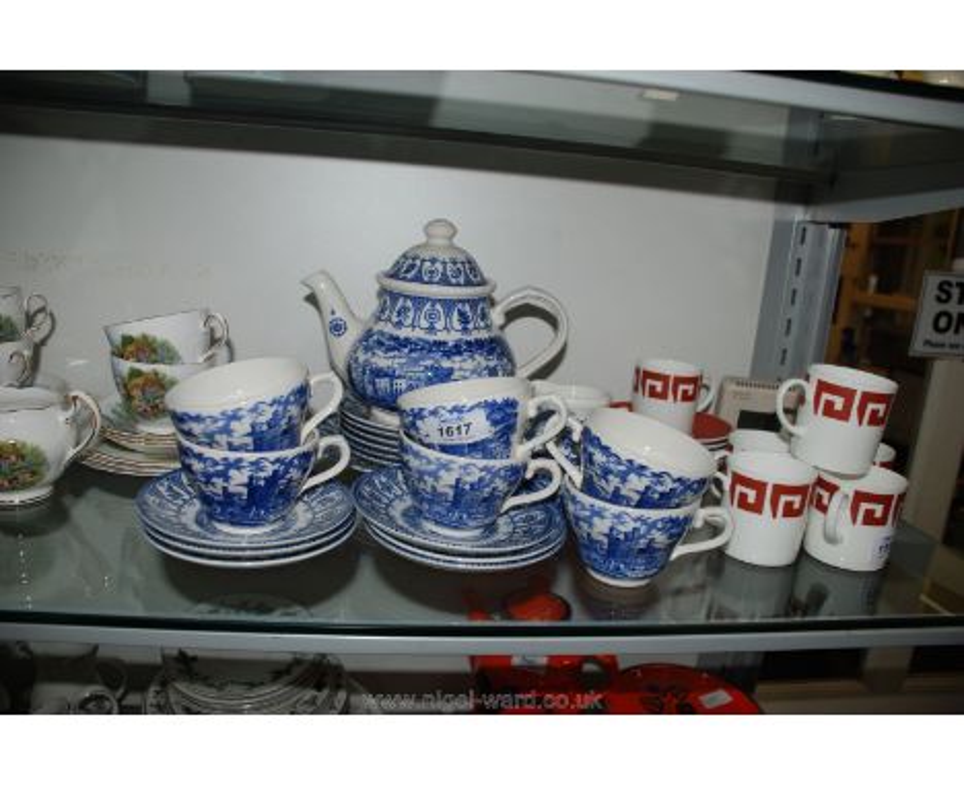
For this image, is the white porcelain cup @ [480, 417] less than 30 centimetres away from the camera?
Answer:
no
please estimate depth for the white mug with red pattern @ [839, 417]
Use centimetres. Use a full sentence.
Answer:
The white mug with red pattern @ [839, 417] sits 79.8 centimetres from the camera.
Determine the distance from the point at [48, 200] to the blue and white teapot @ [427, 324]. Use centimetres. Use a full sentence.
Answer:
The segment joining the point at [48, 200] and the blue and white teapot @ [427, 324] has a length of 36.2 centimetres.
